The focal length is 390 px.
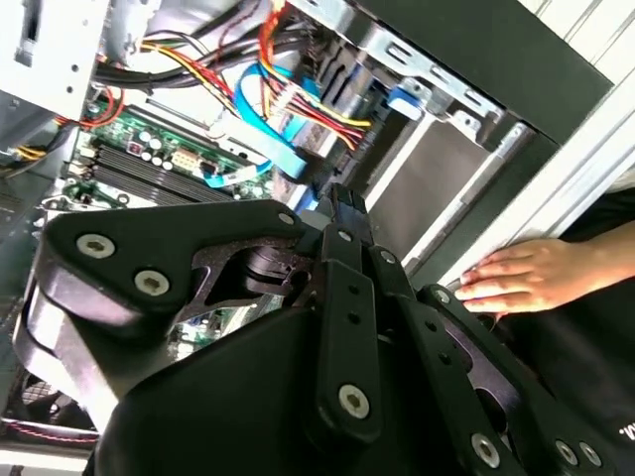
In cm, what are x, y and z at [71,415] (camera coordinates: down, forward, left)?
(15.6, 33.7, 21.2)

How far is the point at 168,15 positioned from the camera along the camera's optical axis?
29.3 cm

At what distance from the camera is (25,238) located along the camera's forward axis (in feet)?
1.070

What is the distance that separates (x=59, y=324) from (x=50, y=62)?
0.474ft

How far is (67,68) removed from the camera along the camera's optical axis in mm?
165

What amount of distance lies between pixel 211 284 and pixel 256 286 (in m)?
0.015

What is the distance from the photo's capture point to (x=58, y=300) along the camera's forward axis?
68 millimetres

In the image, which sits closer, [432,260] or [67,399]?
[432,260]

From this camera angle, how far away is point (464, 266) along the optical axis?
0.488m

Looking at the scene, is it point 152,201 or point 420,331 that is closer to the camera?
point 420,331

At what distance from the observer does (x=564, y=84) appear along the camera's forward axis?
18.6 centimetres

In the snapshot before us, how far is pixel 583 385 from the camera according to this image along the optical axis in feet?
1.773

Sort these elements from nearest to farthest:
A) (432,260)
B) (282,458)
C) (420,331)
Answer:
(282,458)
(420,331)
(432,260)

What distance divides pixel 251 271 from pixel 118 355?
4.6cm

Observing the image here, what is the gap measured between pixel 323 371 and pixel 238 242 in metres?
0.042

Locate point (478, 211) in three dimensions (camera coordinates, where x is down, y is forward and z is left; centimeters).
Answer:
(-1.4, 22.3, -9.3)

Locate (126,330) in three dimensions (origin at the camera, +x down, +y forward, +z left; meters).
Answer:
(0.016, 0.068, 0.033)

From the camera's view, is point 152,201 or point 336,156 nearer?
point 336,156

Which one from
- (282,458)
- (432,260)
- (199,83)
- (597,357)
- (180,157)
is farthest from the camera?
(597,357)

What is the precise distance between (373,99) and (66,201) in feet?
0.925

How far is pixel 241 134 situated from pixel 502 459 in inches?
12.72

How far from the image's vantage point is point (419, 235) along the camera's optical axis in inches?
10.93

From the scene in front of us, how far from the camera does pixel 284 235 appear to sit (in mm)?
109
